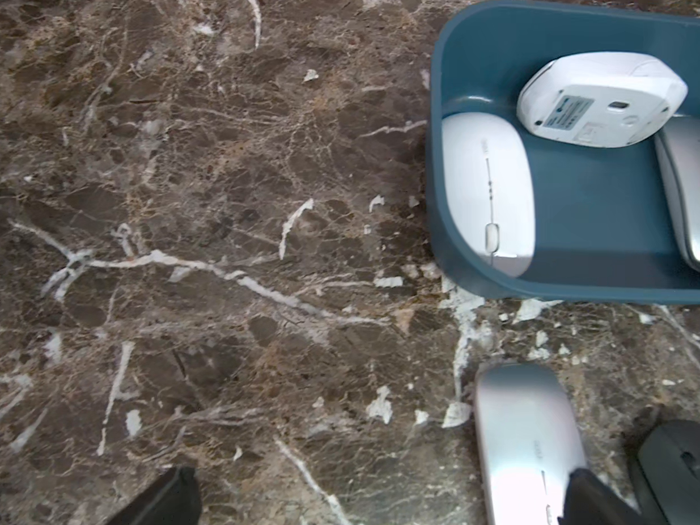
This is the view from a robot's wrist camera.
- The gripper should point straight at the white mouse seen at [486, 165]. How far must it move in each in-plane direction? Report lengths in m.
= 0.065 right, 0.039 up
- How far left or right of the fingertips is the dark teal storage box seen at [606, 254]? Report lengths in m.
= 0.154 right
- How far forward must the end effector still travel before its fingertips draw even with the white mouse seen at [486, 165]? Report lengths in m. Number only.
= 0.166
